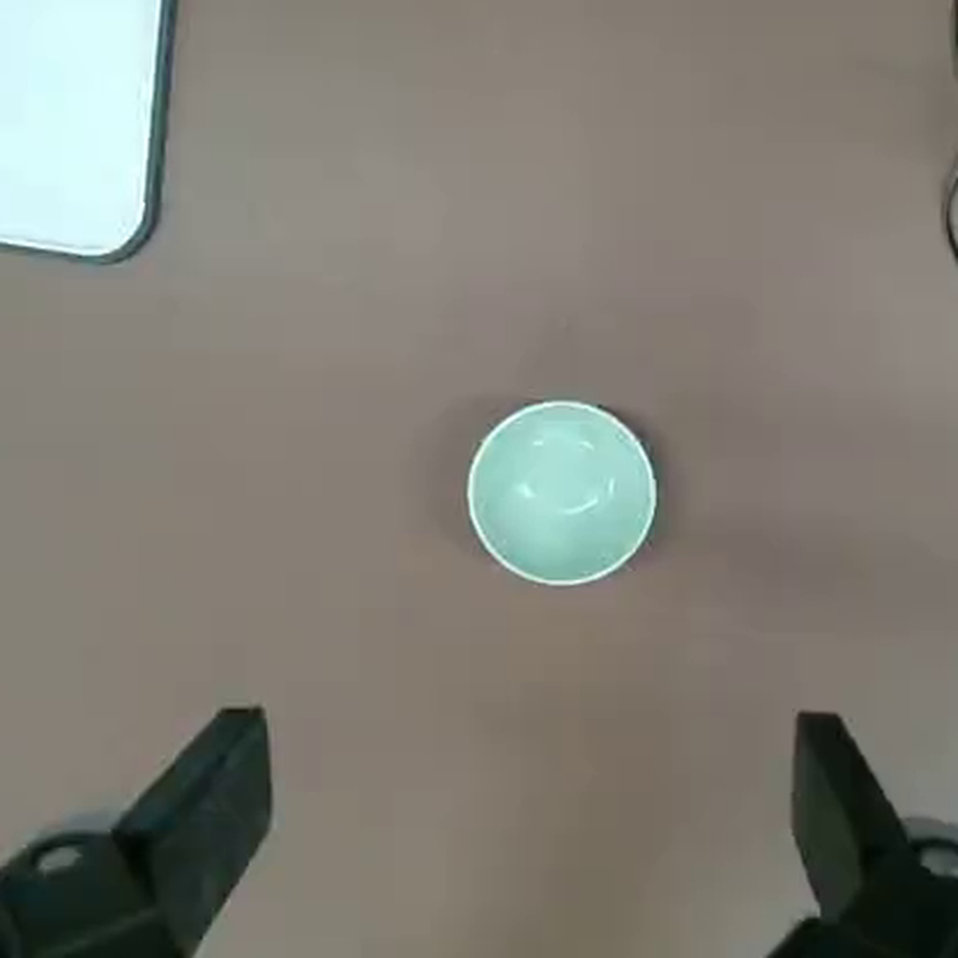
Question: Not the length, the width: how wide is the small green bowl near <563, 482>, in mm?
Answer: Best guess: 126 mm.

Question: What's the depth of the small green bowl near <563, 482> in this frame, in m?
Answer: The small green bowl near <563, 482> sits about 0.623 m away.

